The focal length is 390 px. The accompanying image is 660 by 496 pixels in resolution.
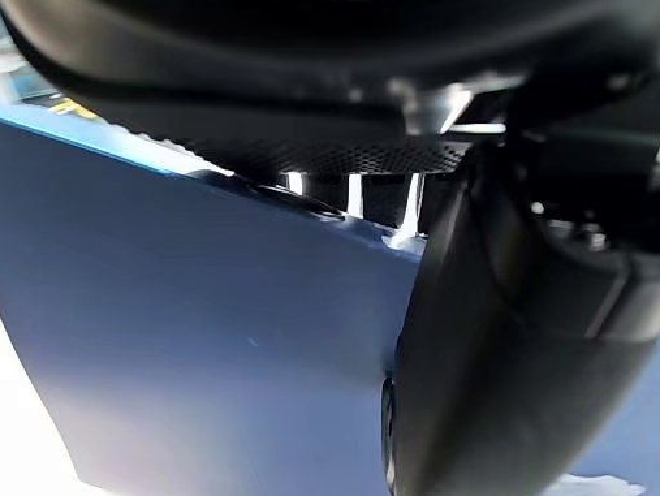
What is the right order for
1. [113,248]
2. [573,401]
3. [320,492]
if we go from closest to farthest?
[573,401] → [113,248] → [320,492]

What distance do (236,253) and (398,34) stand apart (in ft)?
0.22

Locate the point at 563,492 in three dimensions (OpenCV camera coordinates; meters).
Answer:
(0.086, 0.090, 0.132)

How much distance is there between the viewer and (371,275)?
3.81 inches

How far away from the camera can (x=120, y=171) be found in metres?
0.09

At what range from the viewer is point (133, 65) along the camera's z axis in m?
0.06

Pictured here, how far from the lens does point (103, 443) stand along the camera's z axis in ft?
0.54

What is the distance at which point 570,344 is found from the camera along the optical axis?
5.0 centimetres

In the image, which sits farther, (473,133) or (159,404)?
(159,404)

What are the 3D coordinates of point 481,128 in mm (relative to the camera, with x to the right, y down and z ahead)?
(24, -19, 64)

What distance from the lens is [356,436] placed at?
12.6 cm

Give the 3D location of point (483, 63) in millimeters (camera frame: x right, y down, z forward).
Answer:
(19, -23, 50)

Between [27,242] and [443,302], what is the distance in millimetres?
108

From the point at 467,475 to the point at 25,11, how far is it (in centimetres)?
9.3

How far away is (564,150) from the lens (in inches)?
1.96

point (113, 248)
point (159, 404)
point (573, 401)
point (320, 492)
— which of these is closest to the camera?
point (573, 401)

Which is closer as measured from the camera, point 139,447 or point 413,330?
point 413,330

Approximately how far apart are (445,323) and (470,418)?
0.02m

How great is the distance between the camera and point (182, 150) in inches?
3.27

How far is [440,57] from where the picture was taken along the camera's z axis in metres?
0.05

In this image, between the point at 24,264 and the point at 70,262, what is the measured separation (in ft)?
0.04

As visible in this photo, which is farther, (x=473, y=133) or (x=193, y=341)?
(x=193, y=341)

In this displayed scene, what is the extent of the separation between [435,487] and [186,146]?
0.08 m
